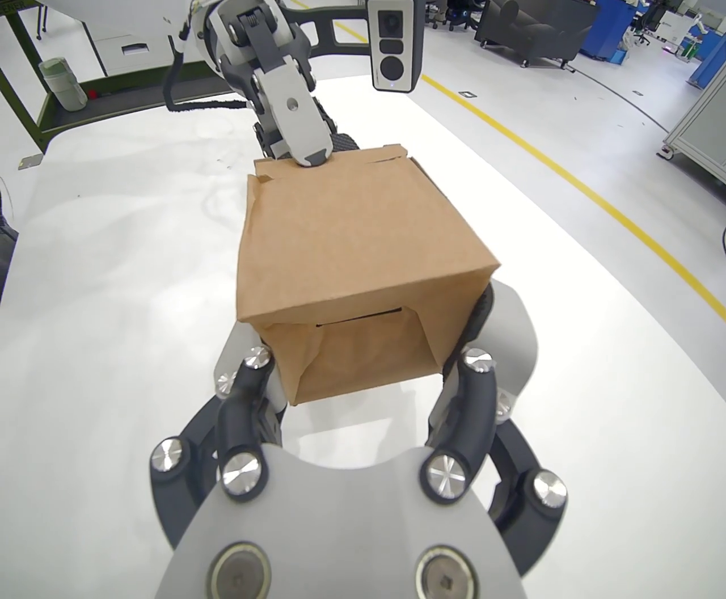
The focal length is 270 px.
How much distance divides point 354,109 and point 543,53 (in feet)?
12.691

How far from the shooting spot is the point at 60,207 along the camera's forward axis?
31.0cm

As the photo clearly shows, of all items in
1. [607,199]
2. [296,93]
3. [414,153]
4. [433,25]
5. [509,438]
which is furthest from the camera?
[433,25]

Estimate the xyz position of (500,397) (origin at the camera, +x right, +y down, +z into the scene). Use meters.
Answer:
(0.043, 0.030, 0.075)

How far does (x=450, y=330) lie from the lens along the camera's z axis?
0.314 feet

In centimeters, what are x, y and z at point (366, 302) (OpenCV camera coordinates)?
(0.4, 0.3, 8.1)

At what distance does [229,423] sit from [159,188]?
1.214ft

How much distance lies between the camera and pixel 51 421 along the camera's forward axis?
0.188 metres

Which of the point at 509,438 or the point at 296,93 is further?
the point at 296,93

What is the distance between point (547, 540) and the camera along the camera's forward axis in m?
0.054

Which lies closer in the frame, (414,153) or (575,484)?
(575,484)

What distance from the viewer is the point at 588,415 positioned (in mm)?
203

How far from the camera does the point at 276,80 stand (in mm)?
129

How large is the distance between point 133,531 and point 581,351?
1.199ft

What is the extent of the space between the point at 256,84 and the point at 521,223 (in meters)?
0.312

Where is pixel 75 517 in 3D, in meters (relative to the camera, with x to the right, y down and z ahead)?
(-0.178, 0.148, 0.158)

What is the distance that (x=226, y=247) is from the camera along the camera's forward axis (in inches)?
11.11

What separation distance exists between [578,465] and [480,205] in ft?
0.906

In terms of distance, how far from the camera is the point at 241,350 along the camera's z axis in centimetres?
8.5

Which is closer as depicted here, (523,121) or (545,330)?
(545,330)

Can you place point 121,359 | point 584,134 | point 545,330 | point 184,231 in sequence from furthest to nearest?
1. point 584,134
2. point 184,231
3. point 545,330
4. point 121,359

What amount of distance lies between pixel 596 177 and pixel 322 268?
226.6cm

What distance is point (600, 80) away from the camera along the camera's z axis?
2781mm
